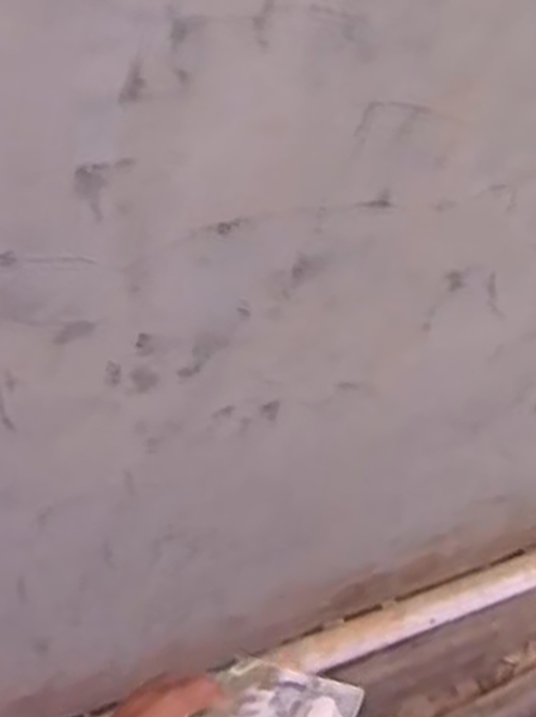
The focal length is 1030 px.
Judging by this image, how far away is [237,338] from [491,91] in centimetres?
19.2

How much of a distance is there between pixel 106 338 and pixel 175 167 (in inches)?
5.11

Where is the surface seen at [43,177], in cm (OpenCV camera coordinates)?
(-8.6, -7.0, 38.7)

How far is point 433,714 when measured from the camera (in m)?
1.328

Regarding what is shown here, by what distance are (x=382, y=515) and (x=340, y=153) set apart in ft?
2.063

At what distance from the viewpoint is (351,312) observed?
1.954ft

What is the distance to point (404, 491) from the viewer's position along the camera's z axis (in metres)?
0.987

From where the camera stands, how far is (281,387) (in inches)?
25.86

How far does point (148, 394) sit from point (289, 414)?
0.137 m

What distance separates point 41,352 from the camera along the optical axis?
1.642 ft

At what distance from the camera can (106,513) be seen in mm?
732

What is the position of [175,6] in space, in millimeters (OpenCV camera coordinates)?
(-31, -118, 337)

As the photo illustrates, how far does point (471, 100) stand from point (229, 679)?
375 mm

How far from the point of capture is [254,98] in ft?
1.295

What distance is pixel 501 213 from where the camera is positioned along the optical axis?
1.848 feet

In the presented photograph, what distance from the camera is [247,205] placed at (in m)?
0.457

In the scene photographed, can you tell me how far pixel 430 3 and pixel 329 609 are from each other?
101.6 centimetres

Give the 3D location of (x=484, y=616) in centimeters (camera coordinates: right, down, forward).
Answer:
(26.9, 32.0, 137.3)

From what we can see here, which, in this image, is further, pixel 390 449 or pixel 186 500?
pixel 390 449
